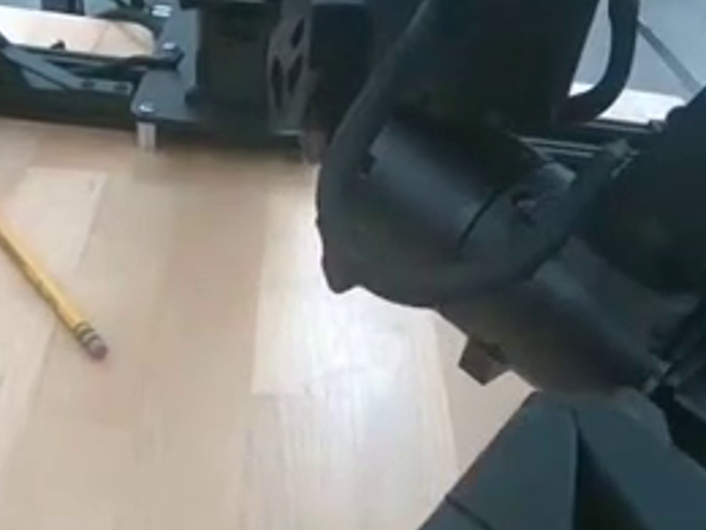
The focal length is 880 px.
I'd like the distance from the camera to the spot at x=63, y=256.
492 mm.
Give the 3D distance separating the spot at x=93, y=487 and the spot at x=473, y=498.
319 mm.
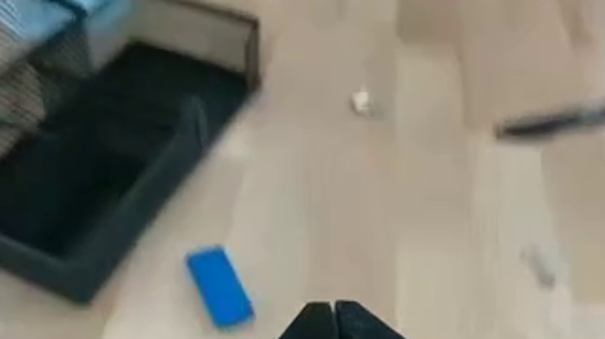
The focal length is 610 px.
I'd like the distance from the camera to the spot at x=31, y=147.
326 mm.
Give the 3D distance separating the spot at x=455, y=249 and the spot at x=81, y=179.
214 mm.
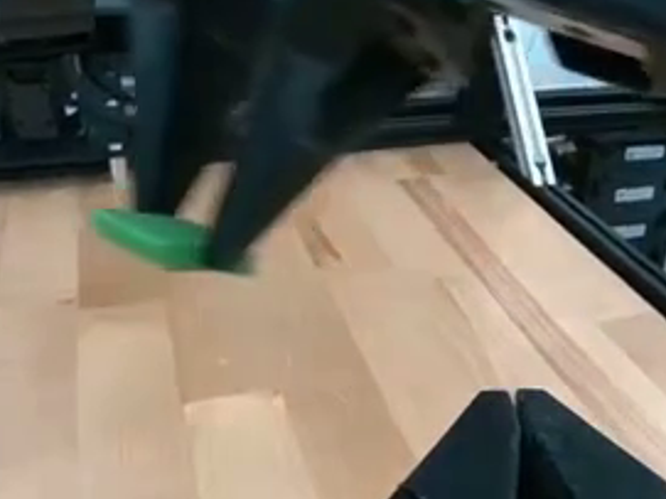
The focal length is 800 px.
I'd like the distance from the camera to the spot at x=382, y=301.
474 mm.
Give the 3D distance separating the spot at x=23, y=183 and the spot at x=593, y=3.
555 mm.
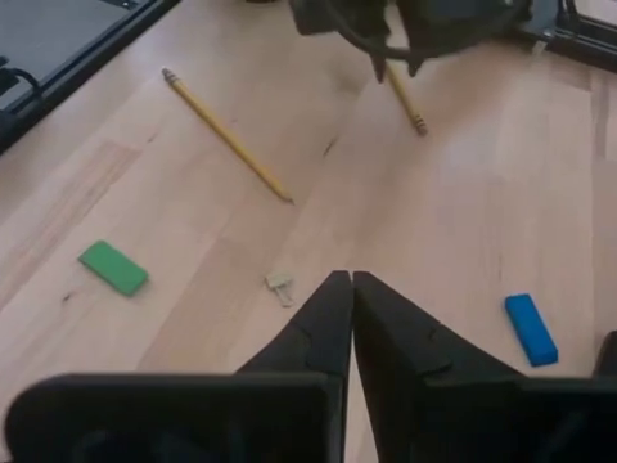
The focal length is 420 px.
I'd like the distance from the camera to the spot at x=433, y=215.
343 mm.
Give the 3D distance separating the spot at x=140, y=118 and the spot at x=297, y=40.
198 mm.
